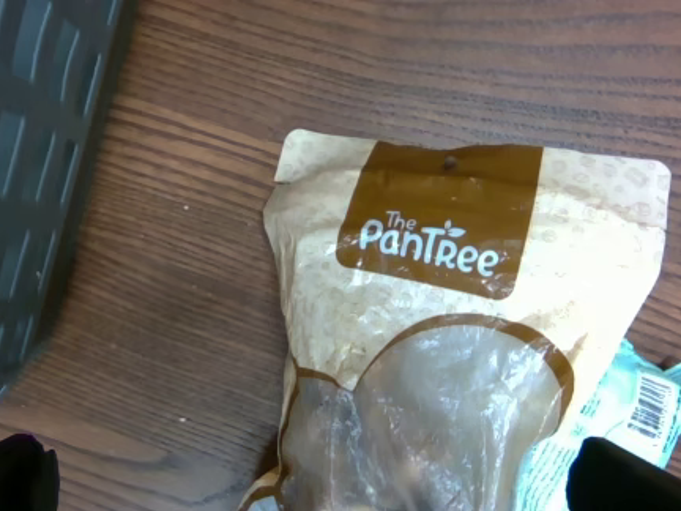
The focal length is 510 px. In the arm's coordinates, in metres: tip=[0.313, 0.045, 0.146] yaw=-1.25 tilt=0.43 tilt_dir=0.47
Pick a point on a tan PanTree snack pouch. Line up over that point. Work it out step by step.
Tan PanTree snack pouch: at (470, 254)
Going straight down, the gripper lands at: (310, 361)
Error right in the image ≈ 0.060 m
Error up in the image ≈ 0.043 m
Image right, in the arm's axes = (cos(yaw), sin(yaw)) = (cos(-1.25), sin(-1.25)) = (0.315, -0.949)
Image up, in the arm's axes = (-sin(yaw), cos(yaw)) = (0.949, 0.315)
Move = error right * image right + error up * image up = 0.060 * (0.315, -0.949) + 0.043 * (0.949, 0.315) = (0.060, -0.043) m
Goal = tip + move = (0.313, 0.045) + (0.060, -0.043) = (0.373, 0.002) m
Length of the move = sqrt(0.060^2 + (-0.043)^2) = 0.074 m
Lined up to begin with (within 0.02 m)? 0.074 >= 0.02, so no
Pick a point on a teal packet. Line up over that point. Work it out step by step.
Teal packet: at (637, 410)
Going straight down, the gripper lands at: (310, 361)
Error right in the image ≈ 0.139 m
Error up in the image ≈ -0.021 m
Image right, in the arm's axes = (cos(yaw), sin(yaw)) = (cos(-1.25), sin(-1.25)) = (0.315, -0.949)
Image up, in the arm's axes = (-sin(yaw), cos(yaw)) = (0.949, 0.315)
Move = error right * image right + error up * image up = 0.139 * (0.315, -0.949) + (-0.021) * (0.949, 0.315) = (0.024, -0.139) m
Goal = tip + move = (0.313, 0.045) + (0.024, -0.139) = (0.337, -0.094) m
Length of the move = sqrt(0.024^2 + (-0.139)^2) = 0.141 m
Lined up to begin with (within 0.02 m)? 0.141 >= 0.02, so no
